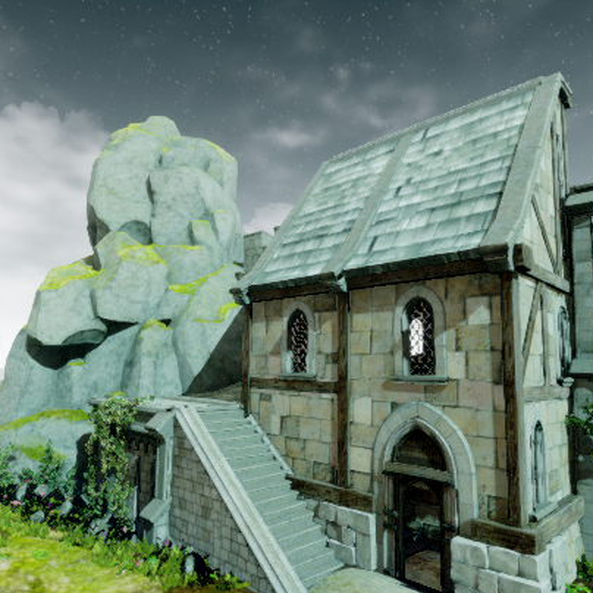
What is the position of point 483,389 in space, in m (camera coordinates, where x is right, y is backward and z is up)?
(4.01, -10.18, -2.02)

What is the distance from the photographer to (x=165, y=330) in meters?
20.1

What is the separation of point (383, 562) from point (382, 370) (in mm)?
4571

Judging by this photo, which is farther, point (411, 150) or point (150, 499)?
point (411, 150)

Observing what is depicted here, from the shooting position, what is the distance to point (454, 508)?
10.1 meters

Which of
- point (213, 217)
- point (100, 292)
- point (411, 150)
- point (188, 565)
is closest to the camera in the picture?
point (188, 565)

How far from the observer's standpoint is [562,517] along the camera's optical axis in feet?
34.6

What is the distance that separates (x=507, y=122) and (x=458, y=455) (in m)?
9.35

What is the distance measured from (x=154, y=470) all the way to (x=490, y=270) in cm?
1109

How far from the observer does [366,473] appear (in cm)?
1185

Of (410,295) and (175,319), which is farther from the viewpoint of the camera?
(175,319)

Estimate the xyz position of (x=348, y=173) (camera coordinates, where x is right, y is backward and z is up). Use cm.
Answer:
(188, -1750, 447)

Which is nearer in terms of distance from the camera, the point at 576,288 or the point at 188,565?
the point at 188,565

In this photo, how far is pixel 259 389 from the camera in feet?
48.8

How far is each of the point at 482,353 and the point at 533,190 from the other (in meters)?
4.11

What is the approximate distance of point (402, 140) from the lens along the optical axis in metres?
16.8

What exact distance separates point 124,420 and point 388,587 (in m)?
9.11

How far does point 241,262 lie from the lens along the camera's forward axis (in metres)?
25.3

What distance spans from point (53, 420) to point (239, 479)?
10523mm

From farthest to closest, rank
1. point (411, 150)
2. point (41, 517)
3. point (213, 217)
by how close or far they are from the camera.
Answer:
point (213, 217)
point (411, 150)
point (41, 517)

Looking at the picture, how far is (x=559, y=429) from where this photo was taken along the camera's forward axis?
39.2 feet

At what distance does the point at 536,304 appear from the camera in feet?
36.6

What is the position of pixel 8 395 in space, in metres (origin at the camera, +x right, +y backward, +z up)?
(-12.21, -19.28, -4.20)
